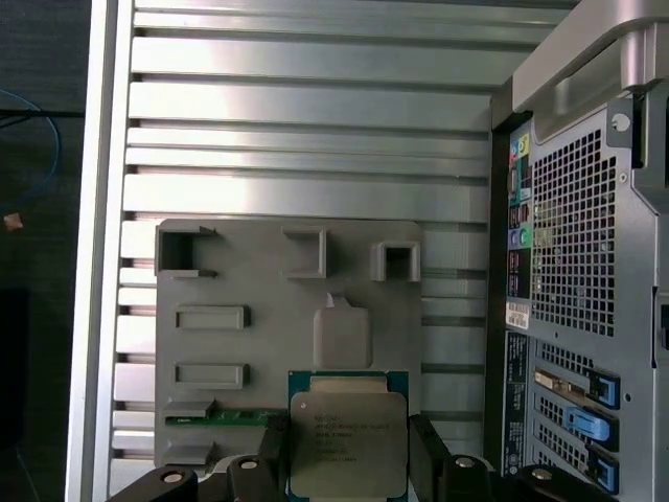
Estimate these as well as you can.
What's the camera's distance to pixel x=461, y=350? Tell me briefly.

13.7 in from the camera.

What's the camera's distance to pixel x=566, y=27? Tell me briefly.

9.1 in from the camera.

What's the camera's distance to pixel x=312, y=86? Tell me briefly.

13.9 in from the camera.

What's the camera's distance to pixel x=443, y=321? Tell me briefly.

13.7 in from the camera.

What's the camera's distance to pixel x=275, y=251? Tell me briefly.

13.5 in from the camera.

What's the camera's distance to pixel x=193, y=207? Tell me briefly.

13.7 in from the camera.

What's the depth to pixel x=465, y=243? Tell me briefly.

About 13.8 in.

